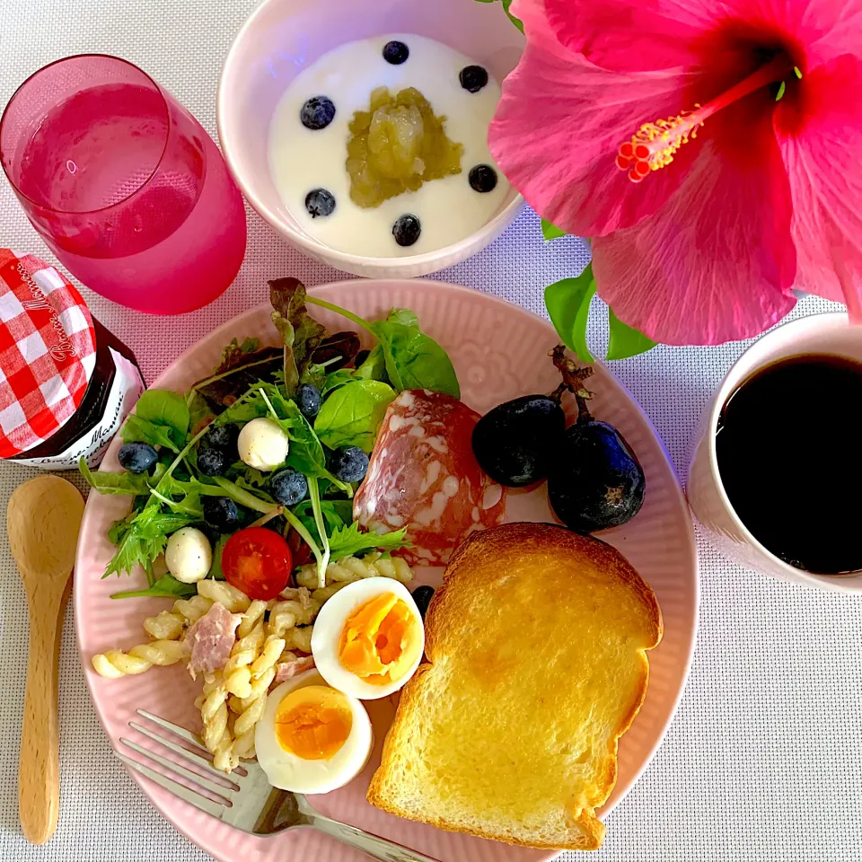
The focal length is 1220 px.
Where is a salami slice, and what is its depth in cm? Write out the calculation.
Pixel: (428, 477)
Edge pixels: (419, 389), (435, 565)
Apparent span = sqrt((435 - 419)^2 + (565 - 389)^2) = 177 px
True span: about 7.0 cm
Depth = focal length * true span / apparent span = 1220 * 7.0 / 177 = 48.2 cm
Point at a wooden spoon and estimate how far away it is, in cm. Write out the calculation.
Pixel: (47, 600)
Edge pixels: (39, 842), (47, 476)
Apparent span = sqrt((47 - 39)^2 + (842 - 476)^2) = 366 px
True span: about 14.6 cm
Depth = focal length * true span / apparent span = 1220 * 14.6 / 366 = 48.7 cm
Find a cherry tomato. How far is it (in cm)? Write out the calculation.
Pixel: (257, 562)
Edge pixels: (234, 532), (280, 591)
Apparent span = sqrt((280 - 234)^2 + (591 - 532)^2) = 75 px
True span: about 2.8 cm
Depth = focal length * true span / apparent span = 1220 * 2.8 / 75 = 45.5 cm
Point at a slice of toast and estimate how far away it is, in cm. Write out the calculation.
Pixel: (522, 690)
Edge pixels: (465, 831), (584, 537)
Apparent span = sqrt((584 - 465)^2 + (831 - 537)^2) = 317 px
True span: about 12.1 cm
Depth = focal length * true span / apparent span = 1220 * 12.1 / 317 = 46.6 cm
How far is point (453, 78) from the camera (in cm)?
46.9
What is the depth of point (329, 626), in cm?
45.6
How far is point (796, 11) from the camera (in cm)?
30.4
